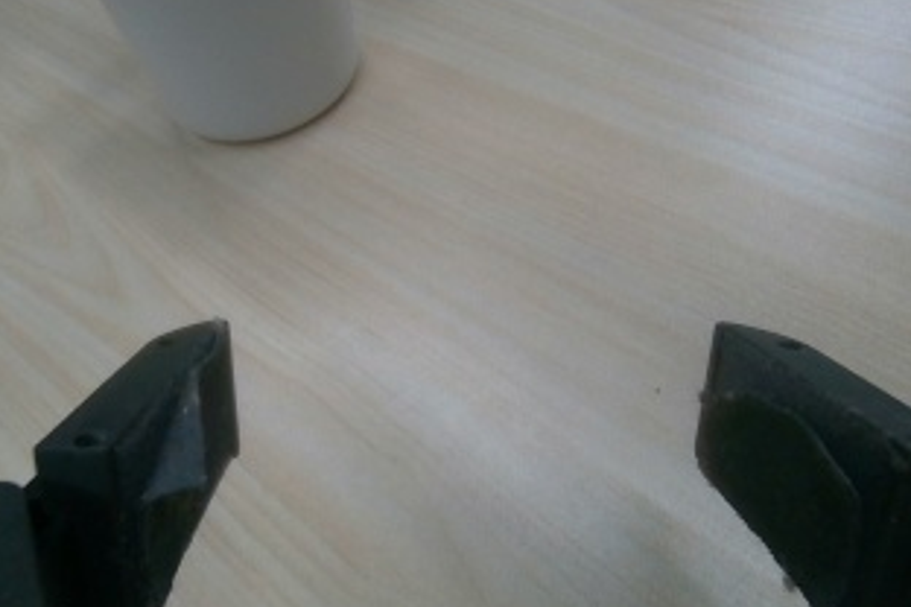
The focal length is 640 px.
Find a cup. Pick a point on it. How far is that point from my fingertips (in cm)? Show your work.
Where the fingertips would meet: pixel (457, 349), depth ≈ 11.2 cm
Cup: pixel (237, 42), depth ≈ 18.0 cm
Forward = object depth − fingertip depth = 18.0 − 11.2 = 6.8 cm
Right of the fingertips ≈ -5.7 cm
Down from the fingertips ≈ -8.4 cm
Straight-line distance = √(forward² + right² + down²) = √(6.8² + (-5.7)² + (-8.4)²) = 12.2 cm
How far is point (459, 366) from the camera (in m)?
0.151
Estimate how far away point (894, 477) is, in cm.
6.3
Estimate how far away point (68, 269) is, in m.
0.191
